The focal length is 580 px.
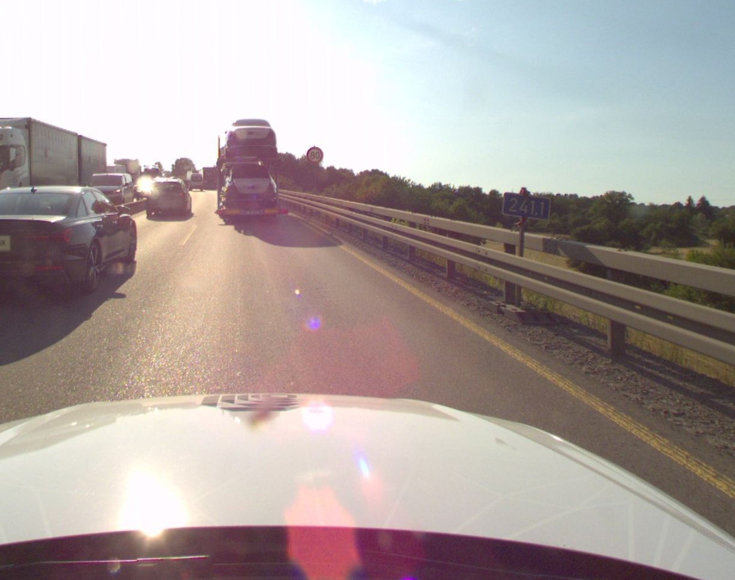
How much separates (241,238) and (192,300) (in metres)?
7.86

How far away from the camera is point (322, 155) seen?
24.7m

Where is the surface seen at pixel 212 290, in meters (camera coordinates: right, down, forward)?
(-2.13, 0.04, 7.86)

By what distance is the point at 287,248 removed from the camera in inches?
510

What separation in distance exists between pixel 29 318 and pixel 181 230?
11.2m

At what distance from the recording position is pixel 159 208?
73.2 ft

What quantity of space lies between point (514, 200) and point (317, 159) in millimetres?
18689

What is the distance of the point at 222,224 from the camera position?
64.3ft

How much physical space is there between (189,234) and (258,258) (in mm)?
5322

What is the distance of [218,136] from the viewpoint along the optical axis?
23.1 m

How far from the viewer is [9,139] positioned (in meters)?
18.5

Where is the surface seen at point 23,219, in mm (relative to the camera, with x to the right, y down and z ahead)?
(-3856, -707, 5939)

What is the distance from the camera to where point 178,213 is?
24.7 metres

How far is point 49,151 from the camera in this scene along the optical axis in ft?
74.2

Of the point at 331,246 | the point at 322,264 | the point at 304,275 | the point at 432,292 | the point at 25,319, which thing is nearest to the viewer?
the point at 25,319

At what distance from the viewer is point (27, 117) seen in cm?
2006

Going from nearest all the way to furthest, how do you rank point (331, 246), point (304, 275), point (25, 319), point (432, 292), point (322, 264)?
point (25, 319)
point (432, 292)
point (304, 275)
point (322, 264)
point (331, 246)

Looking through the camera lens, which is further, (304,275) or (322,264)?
(322,264)

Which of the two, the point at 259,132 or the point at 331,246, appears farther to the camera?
the point at 259,132

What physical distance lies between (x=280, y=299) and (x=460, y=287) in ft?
8.83

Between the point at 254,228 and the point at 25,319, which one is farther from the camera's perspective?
the point at 254,228

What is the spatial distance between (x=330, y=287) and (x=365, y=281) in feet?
2.85

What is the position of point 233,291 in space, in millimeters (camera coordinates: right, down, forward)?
(-1816, 51, 7817)
